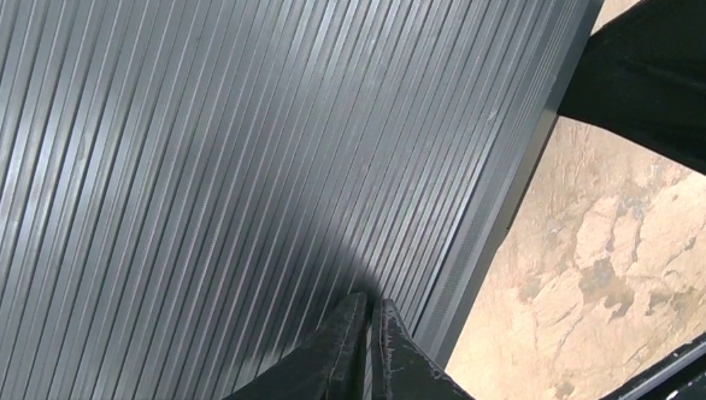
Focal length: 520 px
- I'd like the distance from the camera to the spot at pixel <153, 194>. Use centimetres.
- It's roughly 13.1 cm from the lens.
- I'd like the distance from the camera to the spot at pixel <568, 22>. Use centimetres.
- It's roughly 14.4 cm from the lens.
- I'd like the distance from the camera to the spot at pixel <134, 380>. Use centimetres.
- It's roughly 14.1 cm from the lens.
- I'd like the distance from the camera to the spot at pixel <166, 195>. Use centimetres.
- It's roughly 13.1 cm from the lens.
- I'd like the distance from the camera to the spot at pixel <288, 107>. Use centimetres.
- It's roughly 13.3 cm from the lens.
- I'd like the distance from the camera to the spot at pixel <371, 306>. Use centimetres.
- It's roughly 15.0 cm from the lens.
